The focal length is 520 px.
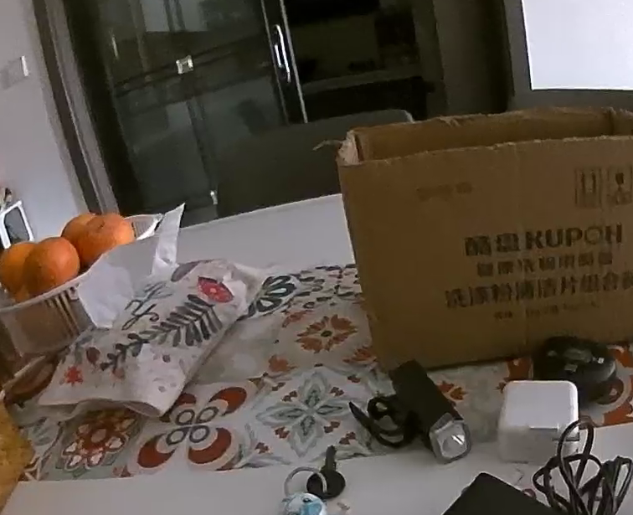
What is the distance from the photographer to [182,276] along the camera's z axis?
0.464 m

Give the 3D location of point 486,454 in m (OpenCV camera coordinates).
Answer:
(0.096, 0.110, 0.264)

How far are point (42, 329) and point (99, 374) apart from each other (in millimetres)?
224

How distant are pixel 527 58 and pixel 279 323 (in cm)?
135.7

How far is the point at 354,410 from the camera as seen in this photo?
314mm

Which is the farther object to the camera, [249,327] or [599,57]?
[599,57]

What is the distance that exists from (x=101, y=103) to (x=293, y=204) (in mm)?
1323

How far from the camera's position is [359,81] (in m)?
1.861

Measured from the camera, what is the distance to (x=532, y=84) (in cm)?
146.0

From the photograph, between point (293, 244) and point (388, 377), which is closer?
point (388, 377)

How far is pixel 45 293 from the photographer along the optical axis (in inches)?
20.89

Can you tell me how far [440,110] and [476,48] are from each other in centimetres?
26.9

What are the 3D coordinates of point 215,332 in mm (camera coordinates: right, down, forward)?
(-87, 62, 436)

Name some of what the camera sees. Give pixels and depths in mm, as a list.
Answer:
- black flashlight [427,414]: 272 mm
- patterned tissue pouch [155,343]: 388 mm
- open cardboard box [523,251]: 300 mm
- white charger cube [537,419]: 243 mm

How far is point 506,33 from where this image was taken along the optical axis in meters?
1.428

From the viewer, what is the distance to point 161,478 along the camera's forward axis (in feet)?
1.036

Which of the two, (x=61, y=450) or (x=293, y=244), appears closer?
(x=61, y=450)

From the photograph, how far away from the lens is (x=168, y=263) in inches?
19.18
